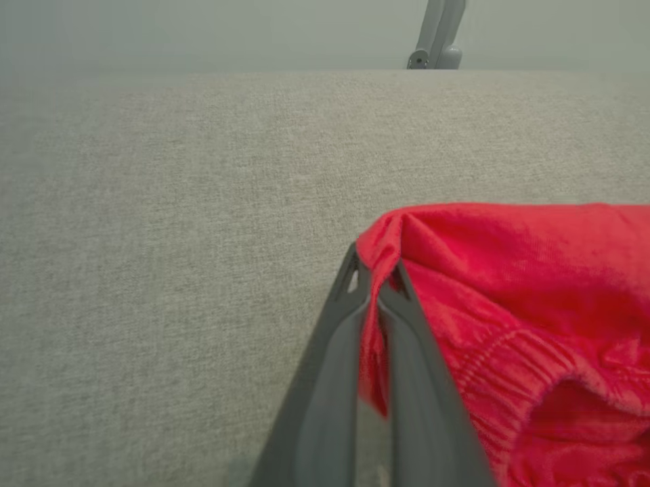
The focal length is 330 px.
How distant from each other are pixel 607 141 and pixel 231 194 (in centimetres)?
28.0

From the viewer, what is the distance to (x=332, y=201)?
0.601 ft

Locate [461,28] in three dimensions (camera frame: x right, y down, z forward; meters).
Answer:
(0.235, -0.374, 0.530)

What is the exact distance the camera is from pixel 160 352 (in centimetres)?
13.9

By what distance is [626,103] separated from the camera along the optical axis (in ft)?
0.90

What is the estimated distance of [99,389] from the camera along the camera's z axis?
13.2 centimetres

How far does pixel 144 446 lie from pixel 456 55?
682 millimetres

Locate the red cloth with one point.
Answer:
[569, 325]

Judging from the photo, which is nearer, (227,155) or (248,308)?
(248,308)

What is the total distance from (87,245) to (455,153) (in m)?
0.21

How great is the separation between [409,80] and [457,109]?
2.34 inches

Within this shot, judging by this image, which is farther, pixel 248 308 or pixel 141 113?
pixel 141 113

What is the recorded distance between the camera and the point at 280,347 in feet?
0.46

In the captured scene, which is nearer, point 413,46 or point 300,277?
point 300,277

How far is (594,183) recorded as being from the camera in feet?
0.66

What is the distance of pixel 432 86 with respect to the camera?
270 millimetres

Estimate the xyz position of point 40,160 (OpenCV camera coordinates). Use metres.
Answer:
(-0.161, -0.047, 0.195)

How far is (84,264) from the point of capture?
15.9 centimetres
